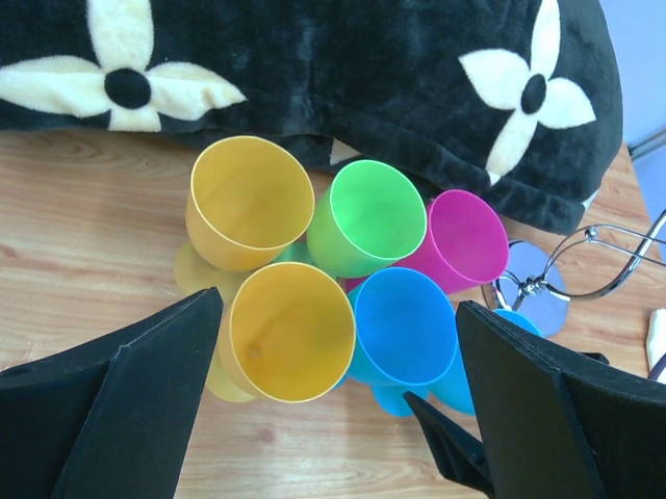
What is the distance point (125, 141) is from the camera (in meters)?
0.413

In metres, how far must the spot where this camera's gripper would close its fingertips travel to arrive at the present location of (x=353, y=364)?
0.147

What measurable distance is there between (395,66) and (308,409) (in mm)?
325

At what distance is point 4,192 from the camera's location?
351 mm

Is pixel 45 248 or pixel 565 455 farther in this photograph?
pixel 45 248

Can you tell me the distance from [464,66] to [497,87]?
0.040 meters

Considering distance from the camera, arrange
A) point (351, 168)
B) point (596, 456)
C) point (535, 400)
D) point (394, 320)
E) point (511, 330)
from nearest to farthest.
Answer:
point (596, 456), point (535, 400), point (511, 330), point (351, 168), point (394, 320)

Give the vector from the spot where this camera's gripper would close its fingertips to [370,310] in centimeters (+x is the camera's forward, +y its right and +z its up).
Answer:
(20.2, 2.8, -3.1)

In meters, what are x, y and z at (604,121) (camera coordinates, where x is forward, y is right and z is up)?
(0.423, 0.279, 0.139)

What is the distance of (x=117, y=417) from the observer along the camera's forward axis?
82mm

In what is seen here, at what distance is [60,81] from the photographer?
27.3 cm

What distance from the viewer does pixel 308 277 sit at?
0.273m

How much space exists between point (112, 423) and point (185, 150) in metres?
0.404

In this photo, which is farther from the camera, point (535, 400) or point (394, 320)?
point (394, 320)

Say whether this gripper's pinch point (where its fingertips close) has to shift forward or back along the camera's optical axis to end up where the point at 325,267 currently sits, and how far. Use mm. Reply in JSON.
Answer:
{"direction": "forward", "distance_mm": 184}

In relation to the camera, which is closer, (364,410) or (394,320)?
(394,320)

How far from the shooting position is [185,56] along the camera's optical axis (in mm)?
301

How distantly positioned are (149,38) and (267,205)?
14.5 centimetres

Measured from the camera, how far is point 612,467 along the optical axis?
6.4 cm

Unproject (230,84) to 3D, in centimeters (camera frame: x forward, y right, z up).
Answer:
(32.1, -8.6, 13.4)

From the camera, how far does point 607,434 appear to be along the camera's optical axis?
6.5cm

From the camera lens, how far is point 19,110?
26.9 centimetres

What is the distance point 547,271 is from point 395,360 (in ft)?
1.088

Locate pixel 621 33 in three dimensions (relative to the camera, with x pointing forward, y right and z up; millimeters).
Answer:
(660, 464, 361)

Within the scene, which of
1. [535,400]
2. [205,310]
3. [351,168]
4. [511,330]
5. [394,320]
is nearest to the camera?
[535,400]

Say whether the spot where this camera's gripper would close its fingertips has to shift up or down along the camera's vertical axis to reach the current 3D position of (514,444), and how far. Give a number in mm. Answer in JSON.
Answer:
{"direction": "down", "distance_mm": 28}
